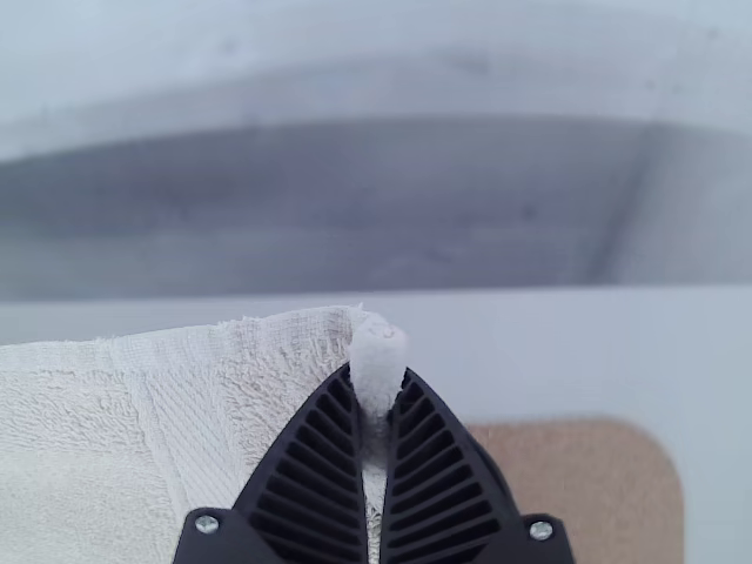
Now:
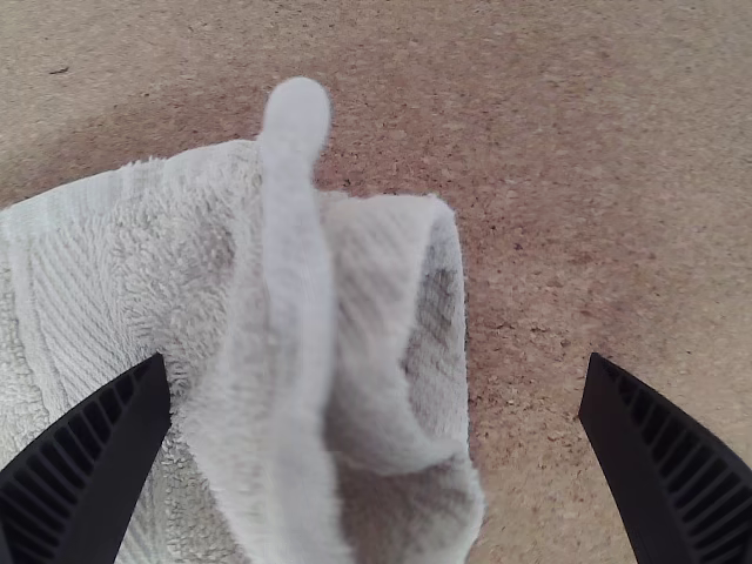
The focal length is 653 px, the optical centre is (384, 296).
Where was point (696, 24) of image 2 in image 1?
[643, 496]
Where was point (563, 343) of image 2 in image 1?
out of view
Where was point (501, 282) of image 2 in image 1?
out of view
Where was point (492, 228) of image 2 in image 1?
out of view
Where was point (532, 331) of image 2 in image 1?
out of view
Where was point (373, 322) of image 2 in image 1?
out of view
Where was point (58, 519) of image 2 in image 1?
on the gripper
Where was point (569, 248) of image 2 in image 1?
out of view
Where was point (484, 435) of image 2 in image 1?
out of view
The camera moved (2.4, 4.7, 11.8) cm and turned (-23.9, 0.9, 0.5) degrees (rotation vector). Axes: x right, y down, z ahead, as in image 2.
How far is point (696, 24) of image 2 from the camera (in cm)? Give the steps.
In image 1: (643, 496)
Lens distortion: too large to triangulate
Depth ≈ 12.9 cm
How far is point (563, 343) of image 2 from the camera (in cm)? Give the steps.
In image 1: out of view, so can't triangulate
Depth ≈ 12.8 cm
